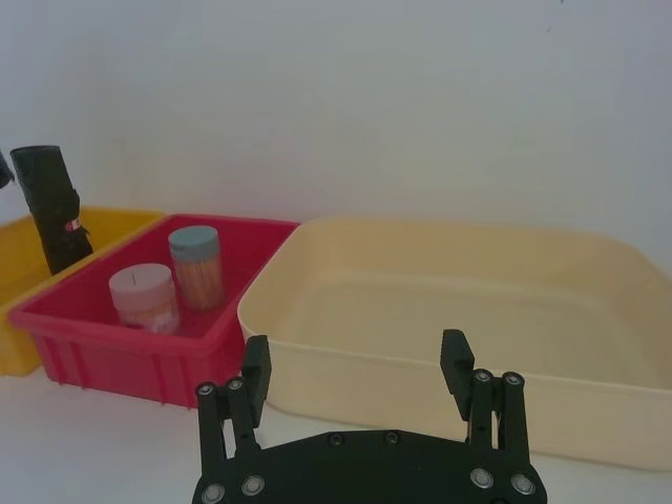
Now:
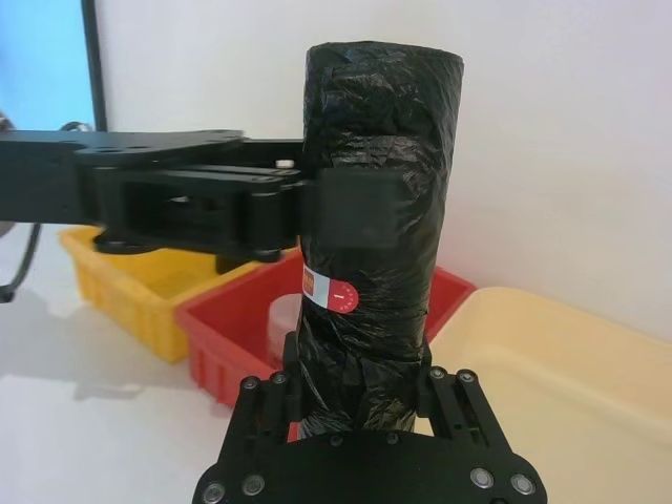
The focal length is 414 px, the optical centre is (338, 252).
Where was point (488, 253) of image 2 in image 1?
[301, 206]
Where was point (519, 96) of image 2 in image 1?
[278, 66]
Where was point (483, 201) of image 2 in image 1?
[282, 162]
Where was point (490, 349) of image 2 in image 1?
[322, 280]
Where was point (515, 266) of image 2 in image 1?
[324, 209]
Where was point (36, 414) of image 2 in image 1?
out of view
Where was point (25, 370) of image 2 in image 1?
out of view
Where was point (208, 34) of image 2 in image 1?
out of view
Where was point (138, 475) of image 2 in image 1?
out of view
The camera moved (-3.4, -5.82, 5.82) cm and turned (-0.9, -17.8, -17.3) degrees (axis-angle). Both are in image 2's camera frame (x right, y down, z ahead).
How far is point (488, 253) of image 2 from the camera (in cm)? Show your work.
Same point in image 1: (301, 206)
Lens distortion: small
Corrected for the turn = (301, 206) rotated by (0.9, 17.8, 17.3) degrees = (446, 209)
Shift in y = 209 − 253 = -44 px
Pixels from centre = 209 − 252 = -43 px
Depth = (focal length × move down − pixels from centre × move ahead) / shift = (414 × (-5.82) − (-43) × 5.82) / (-44) = (-2409.48 − (-250.26)) / (-44) = -2159.22 / (-44) = 49.1 cm
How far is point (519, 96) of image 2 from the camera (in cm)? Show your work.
Same point in image 1: (278, 66)
Lens distortion: small
Corrected for the turn = (278, 66) rotated by (0.9, 17.8, 17.3) degrees = (467, 63)
Shift in x = 467 − 519 = -52 px
Pixels from centre = 467 − 338 = 129 px
Depth = (focal length × move right − pixels from centre × move ahead) / shift = (414 × (-3.4) − 129 × 5.82) / (-52) = (-1407.6 − 750.78) / (-52) = -2158.38 / (-52) = 41.5 cm
